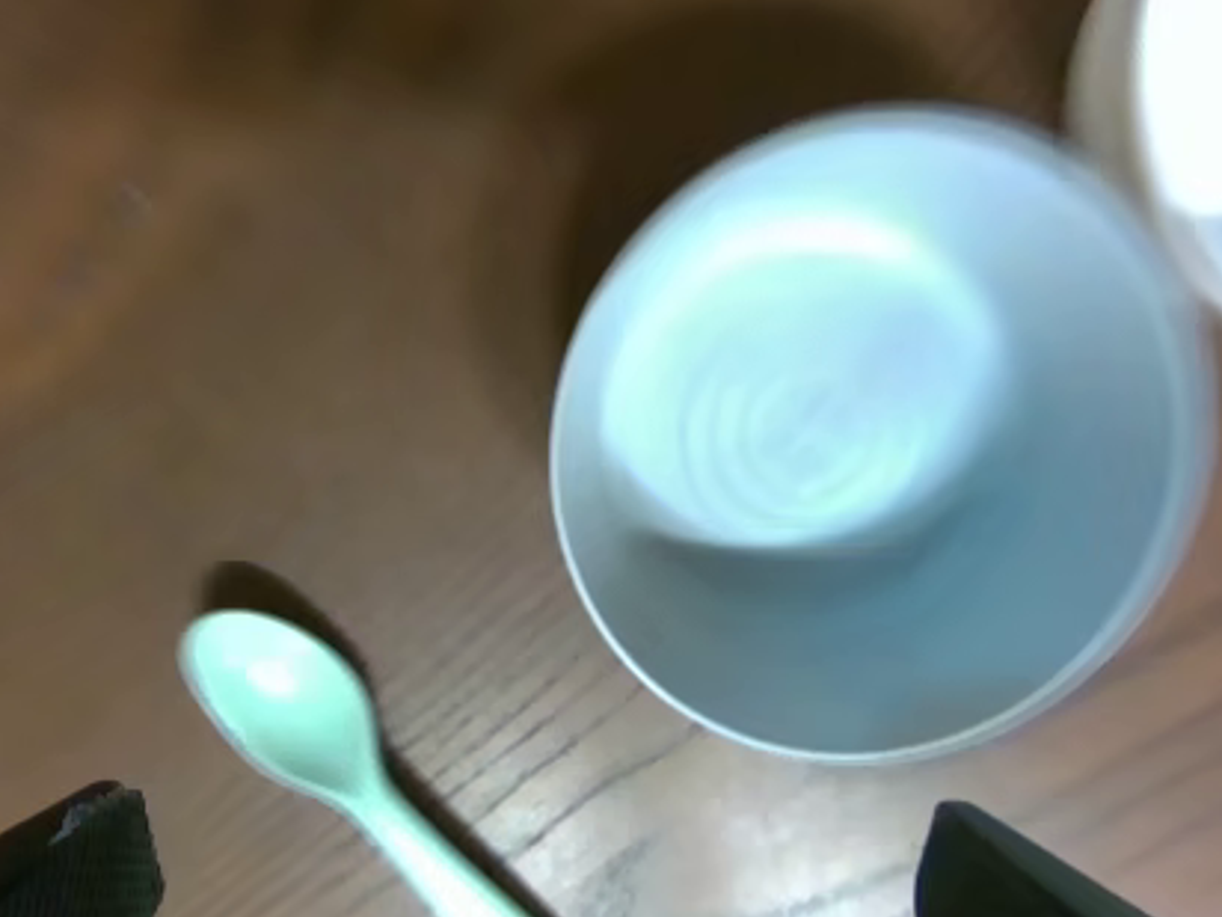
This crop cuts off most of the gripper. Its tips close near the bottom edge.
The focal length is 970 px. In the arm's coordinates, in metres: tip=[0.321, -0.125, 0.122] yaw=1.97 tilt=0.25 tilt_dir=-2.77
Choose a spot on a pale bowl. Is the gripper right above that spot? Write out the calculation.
Pale bowl: at (870, 437)
Going straight down, the gripper lands at: (520, 566)
Error right in the image ~ 0.080 m
Error up in the image ~ 0.032 m
Image right, in the arm's axes = (cos(yaw), sin(yaw)) = (cos(1.97), sin(1.97)) = (-0.389, 0.921)
Image up, in the arm's axes = (-sin(yaw), cos(yaw)) = (-0.921, -0.389)
Move = error right * image right + error up * image up = 0.080 * (-0.389, 0.921) + 0.032 * (-0.921, -0.389) = (-0.061, 0.061) m
New position = tip + move = (0.321, -0.125) + (-0.061, 0.061) = (0.260, -0.064) m
Length of the move = sqrt((-0.061)**2 + 0.061**2) = 0.086 m
Lined up (within 0.02 m)? 0.086 >= 0.02, so no
